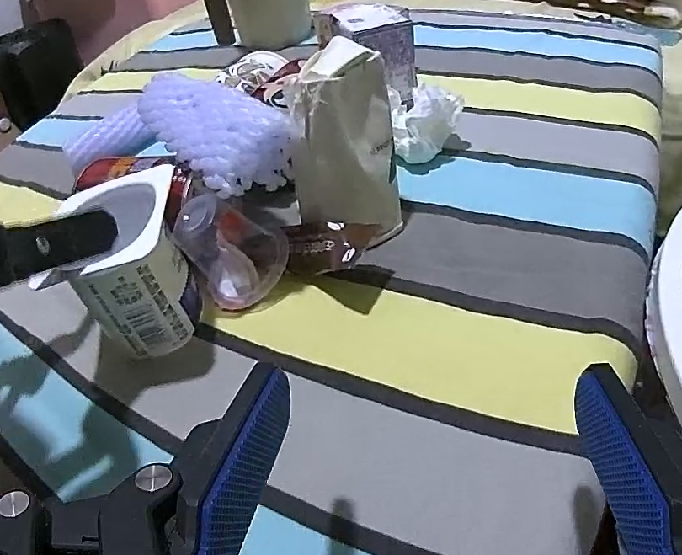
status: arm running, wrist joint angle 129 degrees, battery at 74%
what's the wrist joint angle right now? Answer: the wrist joint angle is 129 degrees.
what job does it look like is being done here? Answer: clearing up trash
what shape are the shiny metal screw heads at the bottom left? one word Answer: round
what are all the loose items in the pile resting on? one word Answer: cloth
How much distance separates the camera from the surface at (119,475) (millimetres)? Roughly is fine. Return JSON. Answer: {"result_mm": 180}
